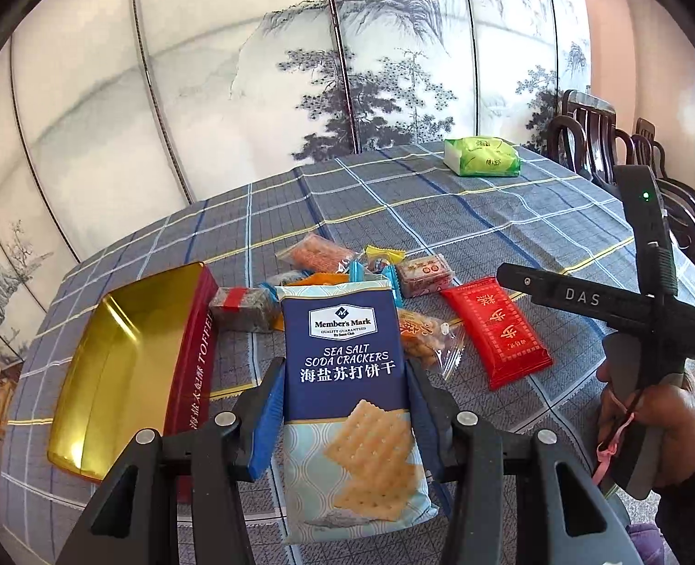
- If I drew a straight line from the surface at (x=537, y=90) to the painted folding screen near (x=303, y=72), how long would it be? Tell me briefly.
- Around 95.2 centimetres.
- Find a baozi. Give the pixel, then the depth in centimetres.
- I can't tell, because I don't see any baozi.
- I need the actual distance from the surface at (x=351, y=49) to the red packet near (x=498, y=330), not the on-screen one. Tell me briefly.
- They're about 74.3 centimetres apart.
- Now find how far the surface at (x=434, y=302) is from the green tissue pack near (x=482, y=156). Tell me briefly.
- Close to 34.5 centimetres.
